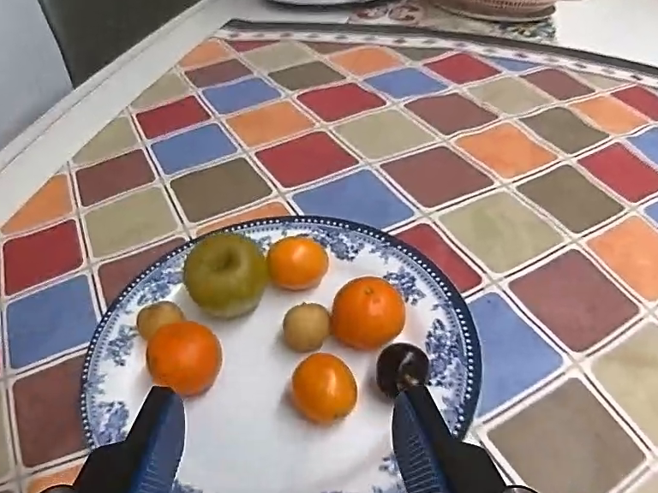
**Question:** If your eyes travel up the frame, which of the green apple or the dark plum is the final one they meet?
**Answer:** the green apple

**Question:** If the wrist rolled 180 degrees so the camera is upside down, would the dark plum show up to the left or right of the green apple?
**Answer:** left

**Question:** If you covered the left half of this photo with your hand, would most of the green apple still be visible?
**Answer:** no

**Question:** Suppose the picture is drawn on a screen starting at its top row. Which shows up first, the dark plum or the green apple?
**Answer:** the green apple

